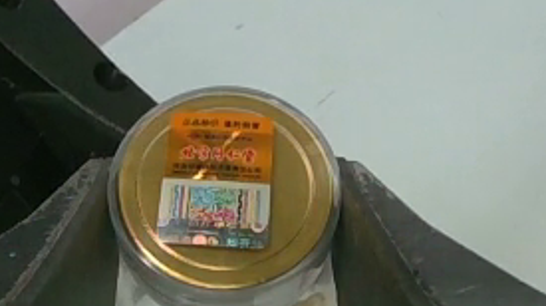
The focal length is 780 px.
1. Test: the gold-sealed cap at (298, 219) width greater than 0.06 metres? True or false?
false
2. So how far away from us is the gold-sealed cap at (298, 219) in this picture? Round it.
Around 13 centimetres.
